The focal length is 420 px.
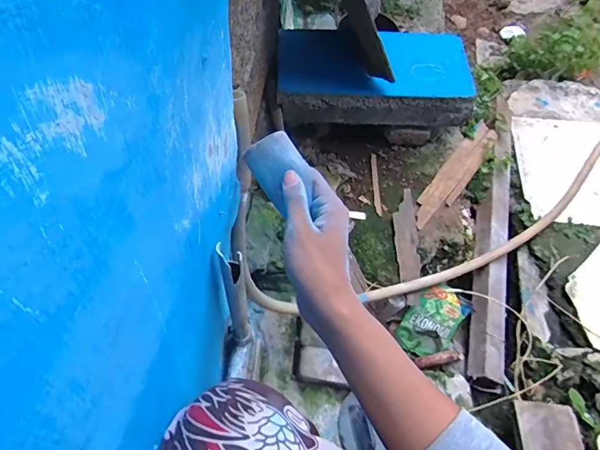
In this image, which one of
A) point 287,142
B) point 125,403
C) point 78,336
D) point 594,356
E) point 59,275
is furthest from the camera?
point 594,356

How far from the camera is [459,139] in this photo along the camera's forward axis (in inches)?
36.90

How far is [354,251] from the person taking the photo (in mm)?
833

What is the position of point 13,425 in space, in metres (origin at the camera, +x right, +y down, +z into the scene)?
(-0.077, 0.053, 0.111)

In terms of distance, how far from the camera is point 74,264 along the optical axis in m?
0.127

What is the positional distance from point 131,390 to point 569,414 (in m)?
0.731

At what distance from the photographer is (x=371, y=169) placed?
2.979 feet

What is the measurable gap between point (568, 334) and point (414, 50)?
605mm

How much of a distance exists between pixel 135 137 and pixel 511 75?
1257 mm

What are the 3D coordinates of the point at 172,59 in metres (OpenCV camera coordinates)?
(-0.059, -0.076, 0.184)

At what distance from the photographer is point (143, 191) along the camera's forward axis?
0.581 feet

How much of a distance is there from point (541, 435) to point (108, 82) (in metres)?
0.776

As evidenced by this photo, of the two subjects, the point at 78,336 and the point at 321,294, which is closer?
the point at 78,336

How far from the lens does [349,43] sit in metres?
0.850

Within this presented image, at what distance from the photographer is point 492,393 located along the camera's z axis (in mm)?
796

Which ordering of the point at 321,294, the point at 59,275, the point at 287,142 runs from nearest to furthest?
the point at 59,275, the point at 321,294, the point at 287,142

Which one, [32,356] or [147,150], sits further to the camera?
[147,150]

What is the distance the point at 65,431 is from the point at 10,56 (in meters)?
0.122

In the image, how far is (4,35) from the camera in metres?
0.080

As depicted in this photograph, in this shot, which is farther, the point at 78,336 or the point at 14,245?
the point at 78,336

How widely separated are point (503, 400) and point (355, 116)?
22.30 inches

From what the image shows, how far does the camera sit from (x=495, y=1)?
1291mm

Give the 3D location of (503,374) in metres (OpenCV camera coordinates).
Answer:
(0.361, 0.264, 0.802)
